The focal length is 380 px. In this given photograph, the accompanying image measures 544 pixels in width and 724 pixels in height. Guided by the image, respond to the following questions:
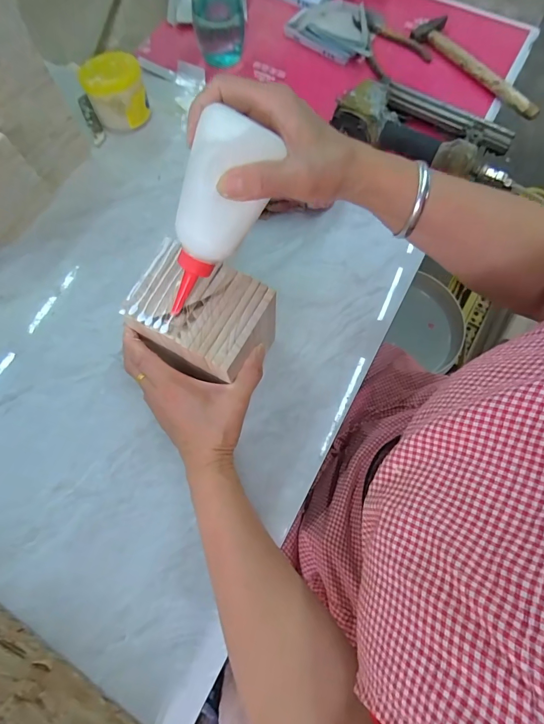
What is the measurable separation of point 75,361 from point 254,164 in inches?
12.01

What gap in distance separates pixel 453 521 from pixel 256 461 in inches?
9.10

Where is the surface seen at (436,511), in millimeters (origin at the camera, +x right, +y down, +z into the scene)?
(87, 79, 200)

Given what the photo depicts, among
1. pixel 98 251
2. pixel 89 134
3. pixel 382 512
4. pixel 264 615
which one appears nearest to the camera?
pixel 382 512

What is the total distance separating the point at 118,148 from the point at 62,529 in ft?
1.61

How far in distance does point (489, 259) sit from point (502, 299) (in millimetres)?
47

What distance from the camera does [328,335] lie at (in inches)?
17.72

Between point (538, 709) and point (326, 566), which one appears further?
point (326, 566)

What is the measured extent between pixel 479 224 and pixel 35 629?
528 mm

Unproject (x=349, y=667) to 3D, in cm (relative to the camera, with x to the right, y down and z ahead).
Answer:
(5.2, 20.5, 25.3)

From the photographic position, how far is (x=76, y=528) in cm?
37.3

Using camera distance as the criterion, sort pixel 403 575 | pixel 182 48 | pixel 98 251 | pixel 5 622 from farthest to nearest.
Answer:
1. pixel 182 48
2. pixel 98 251
3. pixel 5 622
4. pixel 403 575

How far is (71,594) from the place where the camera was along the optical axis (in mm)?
357

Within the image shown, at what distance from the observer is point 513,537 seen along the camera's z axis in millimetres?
173

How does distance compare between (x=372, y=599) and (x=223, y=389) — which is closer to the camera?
(x=372, y=599)

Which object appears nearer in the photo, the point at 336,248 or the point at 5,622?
the point at 5,622

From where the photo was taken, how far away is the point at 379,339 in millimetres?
445

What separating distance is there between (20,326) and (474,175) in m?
0.61

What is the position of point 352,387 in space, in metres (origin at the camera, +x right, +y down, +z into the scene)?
(0.091, 0.029, 0.426)

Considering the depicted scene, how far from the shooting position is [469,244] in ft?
1.02

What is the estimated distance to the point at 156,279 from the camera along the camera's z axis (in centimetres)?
34.1

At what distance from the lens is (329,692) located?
9.21 inches

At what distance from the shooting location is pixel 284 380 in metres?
0.42
